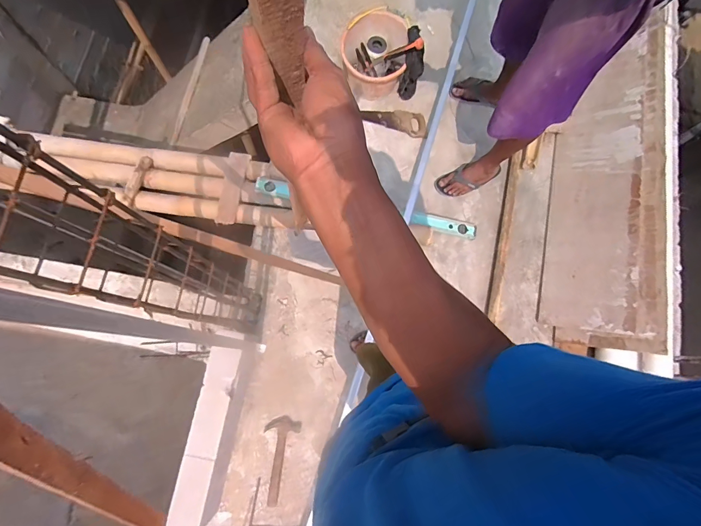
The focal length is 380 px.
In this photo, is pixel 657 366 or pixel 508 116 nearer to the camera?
pixel 508 116

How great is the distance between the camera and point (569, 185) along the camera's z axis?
1544 millimetres

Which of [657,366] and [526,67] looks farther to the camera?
[657,366]

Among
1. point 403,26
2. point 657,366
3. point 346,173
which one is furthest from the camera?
point 403,26

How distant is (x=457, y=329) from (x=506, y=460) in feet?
0.368

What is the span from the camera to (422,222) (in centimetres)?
150.4

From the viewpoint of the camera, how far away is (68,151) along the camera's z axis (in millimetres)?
1488

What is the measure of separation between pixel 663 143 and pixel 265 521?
205.7 cm

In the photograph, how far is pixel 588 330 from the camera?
139.8 cm

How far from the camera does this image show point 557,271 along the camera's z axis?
59.35 inches

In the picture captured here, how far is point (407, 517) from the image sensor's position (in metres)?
0.269

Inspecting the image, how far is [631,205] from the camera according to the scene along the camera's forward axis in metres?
1.427

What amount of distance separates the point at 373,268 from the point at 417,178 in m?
1.298

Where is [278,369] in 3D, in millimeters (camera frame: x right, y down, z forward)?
(-268, 400, 1409)

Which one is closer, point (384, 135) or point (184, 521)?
point (184, 521)

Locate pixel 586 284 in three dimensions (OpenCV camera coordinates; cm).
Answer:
(89.7, 8.2, 143.3)

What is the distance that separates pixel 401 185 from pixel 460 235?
32.2 centimetres

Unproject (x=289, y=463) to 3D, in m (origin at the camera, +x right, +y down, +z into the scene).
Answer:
(-0.222, 0.727, 1.369)

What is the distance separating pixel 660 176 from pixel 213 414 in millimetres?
1803

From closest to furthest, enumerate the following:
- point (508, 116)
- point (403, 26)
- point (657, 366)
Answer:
point (508, 116)
point (657, 366)
point (403, 26)

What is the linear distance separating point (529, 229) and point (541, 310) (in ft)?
1.133

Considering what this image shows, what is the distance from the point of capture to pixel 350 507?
342 millimetres

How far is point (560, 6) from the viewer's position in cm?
89.7
